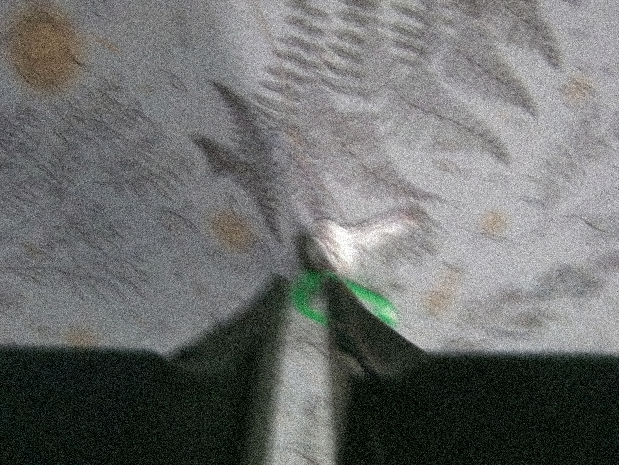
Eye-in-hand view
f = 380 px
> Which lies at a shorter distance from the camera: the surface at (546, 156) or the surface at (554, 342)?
The surface at (546, 156)
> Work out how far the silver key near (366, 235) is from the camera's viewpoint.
15.2 cm
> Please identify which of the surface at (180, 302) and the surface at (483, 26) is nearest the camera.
The surface at (483, 26)
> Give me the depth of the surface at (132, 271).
14.4 cm
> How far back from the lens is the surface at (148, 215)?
13.7 cm
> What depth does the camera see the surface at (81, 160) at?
12.7 cm
